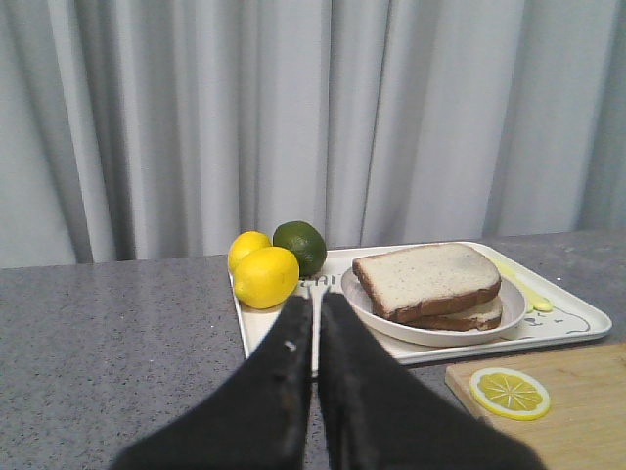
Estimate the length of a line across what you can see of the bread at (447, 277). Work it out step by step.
True span ≈ 13.6 cm
Opposite edges: (368, 293), (495, 268)
Span in pixels = √((495 − 368)² + (293 − 268)²) = 129 px
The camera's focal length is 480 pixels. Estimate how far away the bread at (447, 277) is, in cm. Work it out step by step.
Depth = focal length × true span / span in pixels = 480 × 13.6 / 129 = 50.6 cm
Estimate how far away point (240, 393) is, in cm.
7.4
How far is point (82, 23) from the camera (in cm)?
59.2
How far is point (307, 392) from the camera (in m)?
0.100
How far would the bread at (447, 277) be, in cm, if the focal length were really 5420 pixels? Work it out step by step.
Depth = focal length × true span / span in pixels = 5420 × 13.6 / 129 = 571.4 cm
